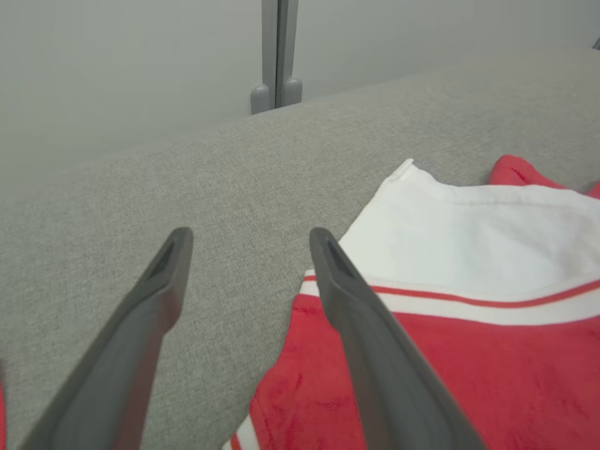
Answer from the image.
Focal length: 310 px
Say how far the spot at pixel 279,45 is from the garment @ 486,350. 0.566 m
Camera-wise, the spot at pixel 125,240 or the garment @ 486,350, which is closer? the garment @ 486,350
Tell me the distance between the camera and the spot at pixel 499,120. 0.306 m
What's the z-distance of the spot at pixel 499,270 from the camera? 0.174 m
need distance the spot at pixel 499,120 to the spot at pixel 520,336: 0.233 m
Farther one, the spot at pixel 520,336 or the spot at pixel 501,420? the spot at pixel 520,336
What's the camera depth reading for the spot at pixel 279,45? 0.545 m
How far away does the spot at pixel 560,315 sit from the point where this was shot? 0.154 m
